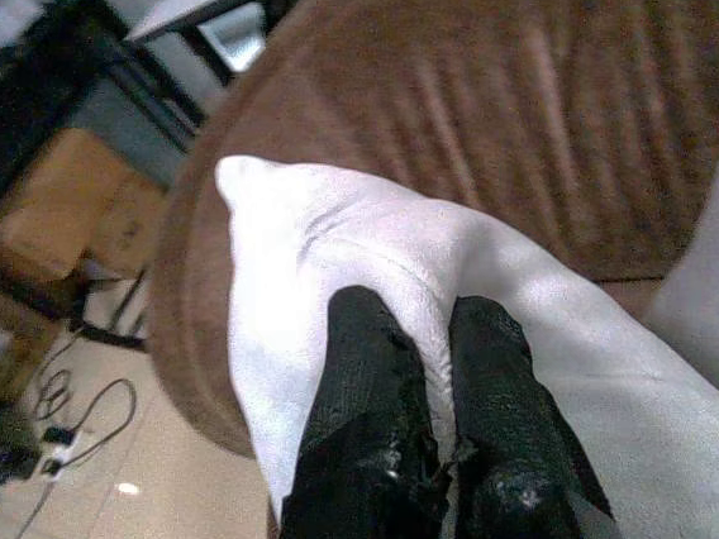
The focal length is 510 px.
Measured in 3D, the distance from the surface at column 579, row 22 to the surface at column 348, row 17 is 0.211 m.
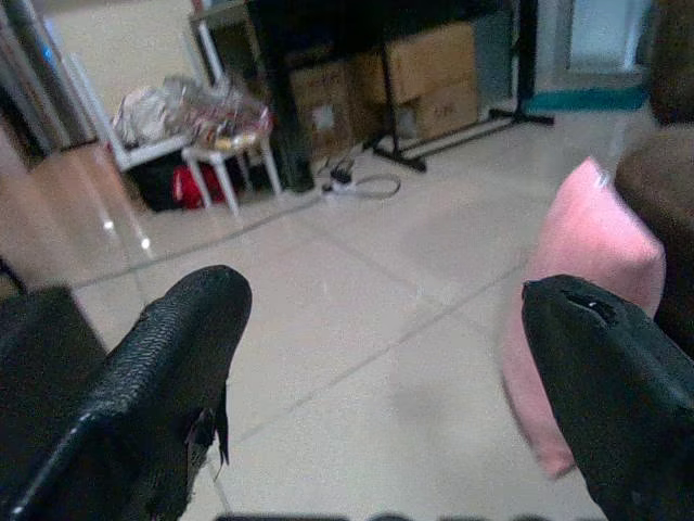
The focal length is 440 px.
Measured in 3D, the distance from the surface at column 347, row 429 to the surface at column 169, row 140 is 1.427 m.
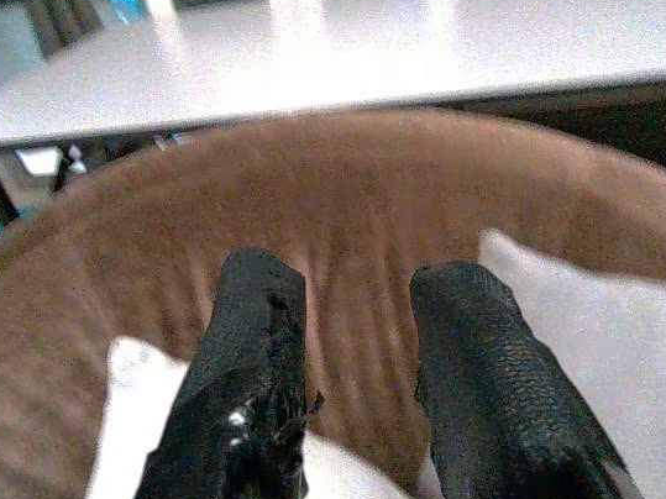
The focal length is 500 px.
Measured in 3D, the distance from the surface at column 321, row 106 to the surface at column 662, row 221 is 0.358 m.
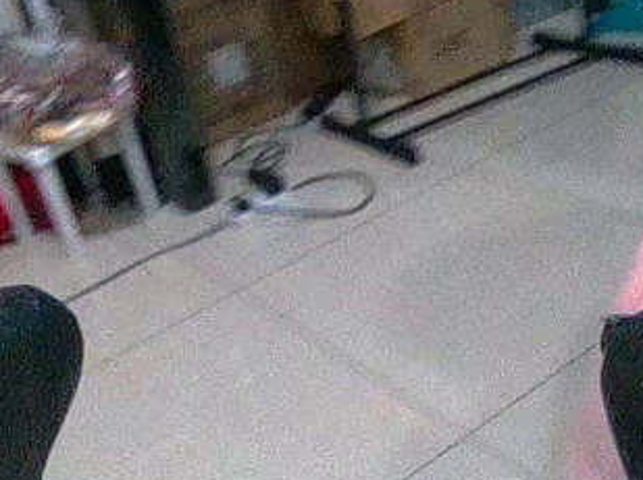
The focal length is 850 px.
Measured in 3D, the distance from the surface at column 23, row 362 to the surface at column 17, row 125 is 1.644 m.
